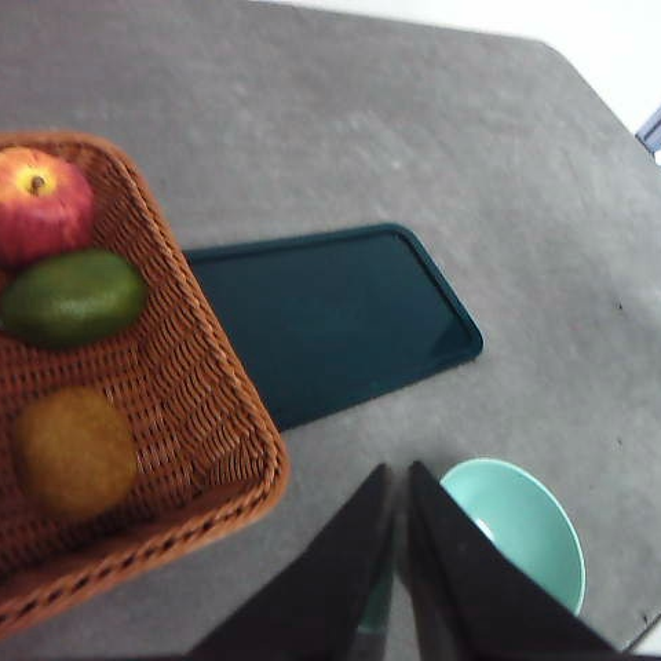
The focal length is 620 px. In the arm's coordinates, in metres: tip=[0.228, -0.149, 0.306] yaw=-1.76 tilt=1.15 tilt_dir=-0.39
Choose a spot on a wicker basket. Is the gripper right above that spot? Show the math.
Wicker basket: pixel (214, 400)
Where the gripper would land: below the image
Gap right in the image ≈ -0.026 m
Gap up in the image ≈ 0.165 m
Image right, in the arm's axes = (cos(yaw), sin(yaw)) = (cos(-1.76), sin(-1.76)) = (-0.188, -0.982)
Image up, in the arm's axes = (-sin(yaw), cos(yaw)) = (0.982, -0.188)
Move = gap right * image right + gap up * image up = -0.026 * (-0.188, -0.982) + 0.165 * (0.982, -0.188) = (0.167, -0.005) m
Target = tip + move = (0.228, -0.149) + (0.167, -0.005) = (0.395, -0.154) m
Length of the move = sqrt(0.167^2 + (-0.005)^2) = 0.167 m
Lined up (within 0.02 m)? 0.167 >= 0.02, so no
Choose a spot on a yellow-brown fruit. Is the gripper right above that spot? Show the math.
Yellow-brown fruit: pixel (73, 453)
Where the gripper would land: below the image
Gap right in the image ≈ -0.087 m
Gap up in the image ≈ 0.111 m
Image right, in the arm's axes = (cos(yaw), sin(yaw)) = (cos(-1.76), sin(-1.76)) = (-0.188, -0.982)
Image up, in the arm's axes = (-sin(yaw), cos(yaw)) = (0.982, -0.188)
Move = gap right * image right + gap up * image up = -0.087 * (-0.188, -0.982) + 0.111 * (0.982, -0.188) = (0.125, 0.065) m
Target = tip + move = (0.228, -0.149) + (0.125, 0.065) = (0.353, -0.084) m
Length of the move = sqrt(0.125^2 + 0.065^2) = 0.141 m
Lined up (within 0.02 m)? 0.141 >= 0.02, so no
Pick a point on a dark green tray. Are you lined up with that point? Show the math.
Dark green tray: pixel (331, 318)
Where the gripper would land: below the image
Gap right in the image ≈ 0.050 m
Gap up in the image ≈ 0.295 m
Image right, in the arm's axes = (cos(yaw), sin(yaw)) = (cos(-1.76), sin(-1.76)) = (-0.188, -0.982)
Image up, in the arm's axes = (-sin(yaw), cos(yaw)) = (0.982, -0.188)
Move = gap right * image right + gap up * image up = 0.050 * (-0.188, -0.982) + 0.295 * (0.982, -0.188) = (0.280, -0.105) m
Target = tip + move = (0.228, -0.149) + (0.280, -0.105) = (0.508, -0.254) m
Length of the move = sqrt(0.280^2 + (-0.105)^2) = 0.299 m
Lined up (within 0.02 m)? 0.299 >= 0.02, so no
